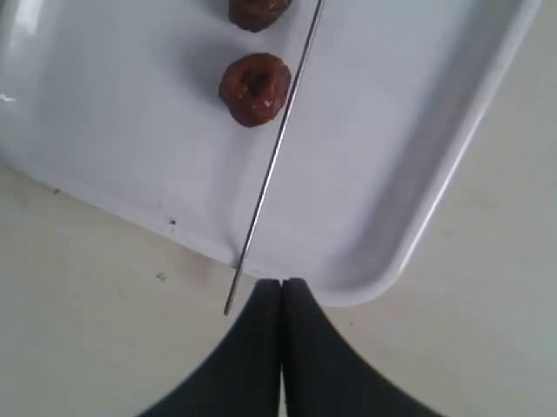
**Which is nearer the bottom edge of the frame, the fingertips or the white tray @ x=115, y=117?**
the fingertips

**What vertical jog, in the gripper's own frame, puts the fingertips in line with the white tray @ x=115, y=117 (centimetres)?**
up 3.8 cm

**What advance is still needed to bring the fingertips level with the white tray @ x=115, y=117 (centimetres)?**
8.9 cm

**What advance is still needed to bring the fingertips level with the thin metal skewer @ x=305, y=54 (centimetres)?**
8.3 cm

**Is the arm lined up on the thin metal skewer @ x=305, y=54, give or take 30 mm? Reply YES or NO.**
NO

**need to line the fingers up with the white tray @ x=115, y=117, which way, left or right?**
left

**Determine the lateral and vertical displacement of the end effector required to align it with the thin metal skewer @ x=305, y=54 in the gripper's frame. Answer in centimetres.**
right 1.1 cm, then up 6.5 cm

